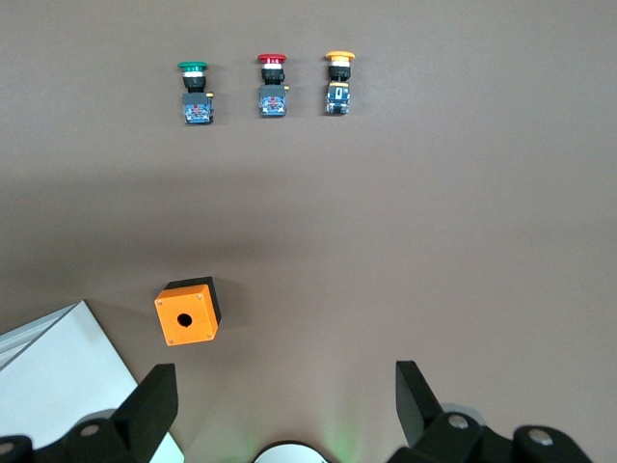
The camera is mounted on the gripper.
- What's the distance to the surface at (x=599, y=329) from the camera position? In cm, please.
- The depth is 65 cm.
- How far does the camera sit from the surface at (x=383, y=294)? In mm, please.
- It's about 614 mm away.
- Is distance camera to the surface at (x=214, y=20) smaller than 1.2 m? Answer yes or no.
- yes
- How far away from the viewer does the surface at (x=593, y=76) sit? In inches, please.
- Depth: 21 in.
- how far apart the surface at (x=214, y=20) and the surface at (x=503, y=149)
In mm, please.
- Looks like 447 mm.
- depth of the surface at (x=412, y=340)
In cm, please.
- The camera is 64 cm from the surface at (x=412, y=340).
